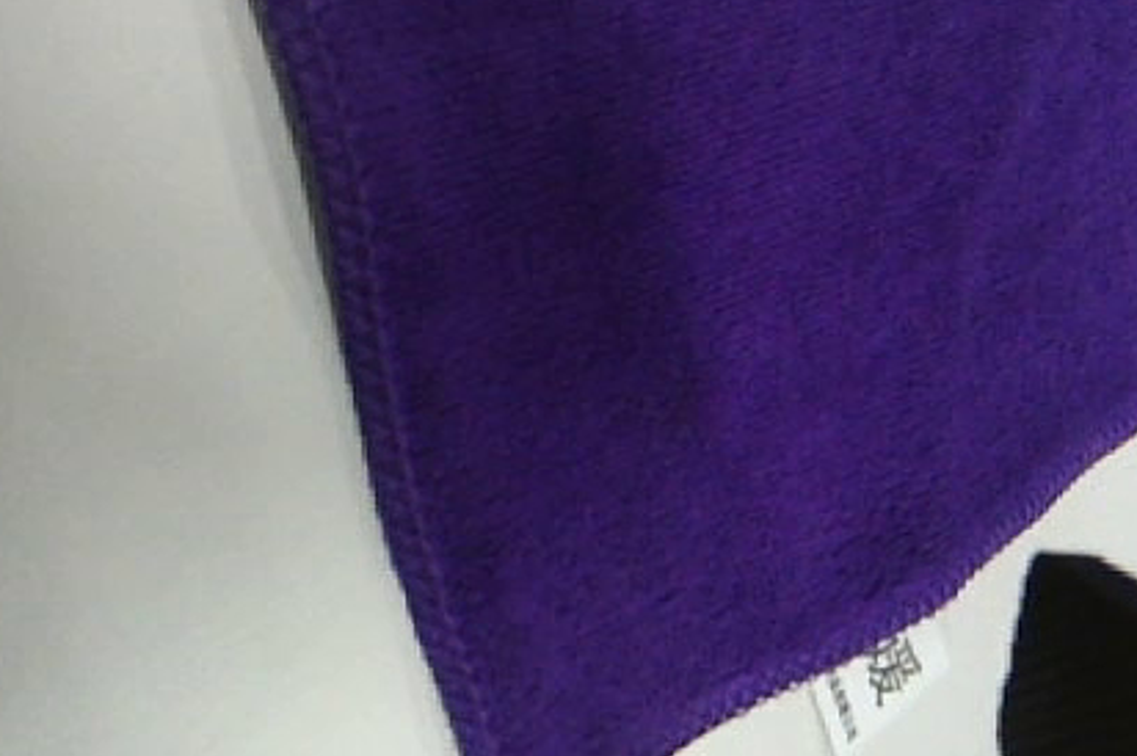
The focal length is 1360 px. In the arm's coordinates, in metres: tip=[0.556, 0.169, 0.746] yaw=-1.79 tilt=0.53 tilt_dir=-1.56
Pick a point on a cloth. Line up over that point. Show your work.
Cloth: at (823, 103)
Where the gripper would land: (370, 557)
Gap right in the image ≈ 0.067 m
Gap up in the image ≈ 0.043 m
Image right, in the arm's axes = (cos(yaw), sin(yaw)) = (cos(-1.79), sin(-1.79)) = (-0.217, -0.976)
Image up, in the arm's axes = (-sin(yaw), cos(yaw)) = (0.976, -0.217)
Move = gap right * image right + gap up * image up = 0.067 * (-0.217, -0.976) + 0.043 * (0.976, -0.217) = (0.027, -0.075) m
Goal = tip + move = (0.556, 0.169) + (0.027, -0.075) = (0.583, 0.094) m
Length of the move = sqrt(0.027^2 + (-0.075)^2) = 0.080 m
Lined up already (within 0.02 m)? 0.080 >= 0.02, so no
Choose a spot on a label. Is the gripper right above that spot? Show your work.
Label: at (859, 696)
Where the gripper would land: (370, 557)
Gap right in the image ≈ 0.075 m
Gap up in the image ≈ -0.038 m
Image right, in the arm's axes = (cos(yaw), sin(yaw)) = (cos(-1.79), sin(-1.79)) = (-0.217, -0.976)
Image up, in the arm's axes = (-sin(yaw), cos(yaw)) = (0.976, -0.217)
Move = gap right * image right + gap up * image up = 0.075 * (-0.217, -0.976) + (-0.038) * (0.976, -0.217) = (-0.053, -0.065) m
Goal = tip + move = (0.556, 0.169) + (-0.053, -0.065) = (0.503, 0.104) m
Length of the move = sqrt((-0.053)^2 + (-0.065)^2) = 0.084 m
Lined up (within 0.02 m)? 0.084 >= 0.02, so no
